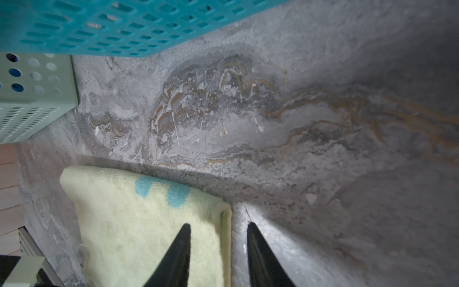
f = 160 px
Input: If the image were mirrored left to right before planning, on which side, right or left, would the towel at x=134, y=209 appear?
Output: right
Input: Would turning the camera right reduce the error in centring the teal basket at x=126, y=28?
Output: no
